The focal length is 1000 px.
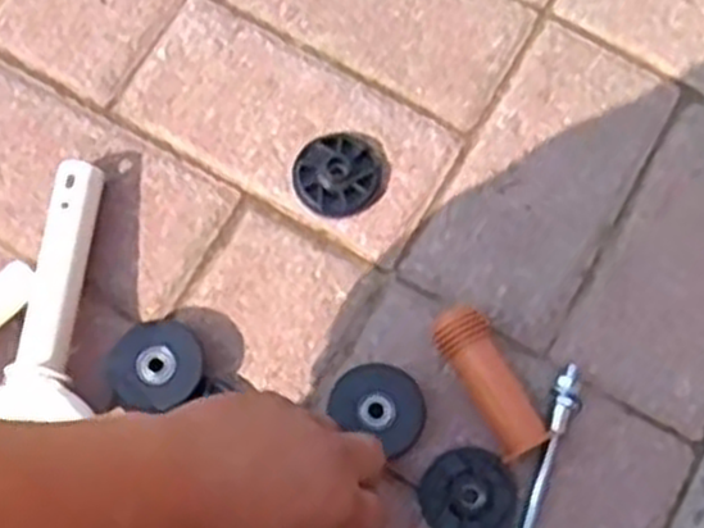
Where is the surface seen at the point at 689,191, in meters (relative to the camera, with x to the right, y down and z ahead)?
(0.203, -0.044, 0.607)

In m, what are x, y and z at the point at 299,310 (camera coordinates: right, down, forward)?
(-0.030, 0.027, 0.572)

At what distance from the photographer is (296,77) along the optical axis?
1.986 feet

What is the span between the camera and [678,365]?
0.576 metres

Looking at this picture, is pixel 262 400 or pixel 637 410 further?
pixel 637 410

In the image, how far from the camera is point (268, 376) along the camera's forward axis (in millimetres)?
561

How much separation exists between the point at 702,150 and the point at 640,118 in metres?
0.042

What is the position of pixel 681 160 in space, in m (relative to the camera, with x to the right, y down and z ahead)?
(0.200, -0.063, 0.612)

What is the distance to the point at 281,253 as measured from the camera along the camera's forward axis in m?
0.582

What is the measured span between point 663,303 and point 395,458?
0.606ft

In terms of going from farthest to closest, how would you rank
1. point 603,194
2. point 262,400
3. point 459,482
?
1. point 603,194
2. point 459,482
3. point 262,400

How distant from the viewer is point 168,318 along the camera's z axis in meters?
0.565

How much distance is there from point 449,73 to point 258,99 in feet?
0.387

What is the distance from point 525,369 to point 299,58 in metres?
0.230

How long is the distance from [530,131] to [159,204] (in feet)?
0.742

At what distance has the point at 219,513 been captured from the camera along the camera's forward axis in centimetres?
41.6

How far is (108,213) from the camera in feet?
1.887

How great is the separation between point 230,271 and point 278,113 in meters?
0.100

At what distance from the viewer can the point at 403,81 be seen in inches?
24.07

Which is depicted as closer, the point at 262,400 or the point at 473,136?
the point at 262,400

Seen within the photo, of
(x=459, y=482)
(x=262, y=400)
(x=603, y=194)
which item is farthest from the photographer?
(x=603, y=194)

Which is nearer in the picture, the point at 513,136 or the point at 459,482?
the point at 459,482

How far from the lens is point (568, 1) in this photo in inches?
24.93
